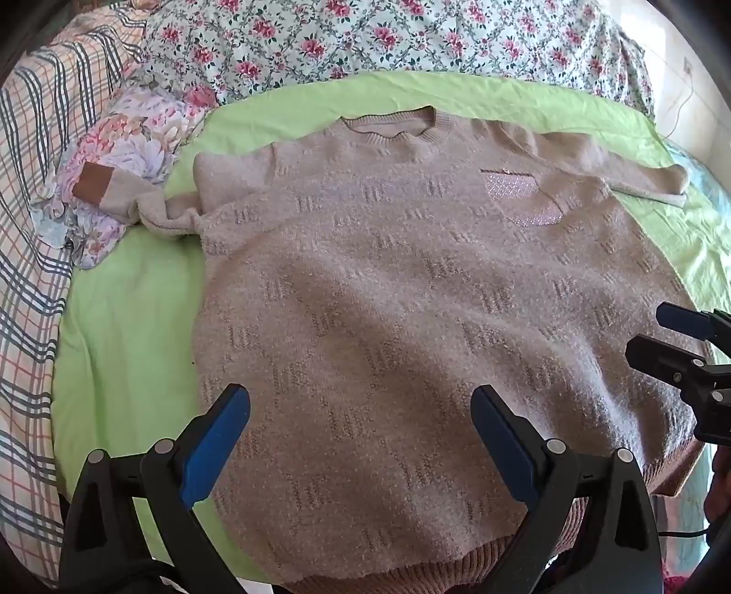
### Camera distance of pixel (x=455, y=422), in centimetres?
Around 14.0 centimetres

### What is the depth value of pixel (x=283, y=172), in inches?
Around 12.8 inches

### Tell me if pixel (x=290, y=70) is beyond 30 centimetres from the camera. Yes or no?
Yes

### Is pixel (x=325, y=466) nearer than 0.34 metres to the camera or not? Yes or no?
Yes

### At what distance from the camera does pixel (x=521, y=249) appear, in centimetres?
Around 21.4 centimetres

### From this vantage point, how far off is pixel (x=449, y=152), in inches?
Around 12.1 inches

